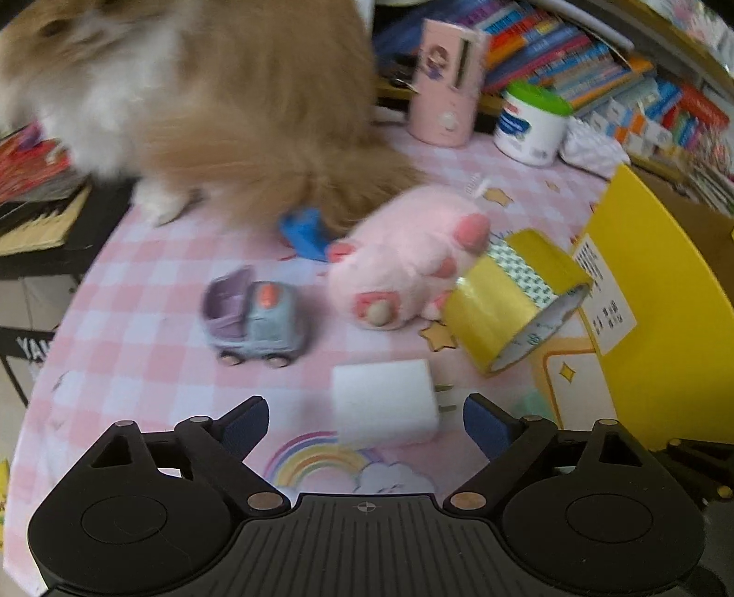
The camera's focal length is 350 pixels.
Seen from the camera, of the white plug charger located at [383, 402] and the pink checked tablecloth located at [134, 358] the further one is the pink checked tablecloth.
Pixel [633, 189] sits 18.0 centimetres from the camera.
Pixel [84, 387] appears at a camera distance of 17.3 centimetres.
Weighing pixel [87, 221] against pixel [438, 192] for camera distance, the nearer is pixel [438, 192].
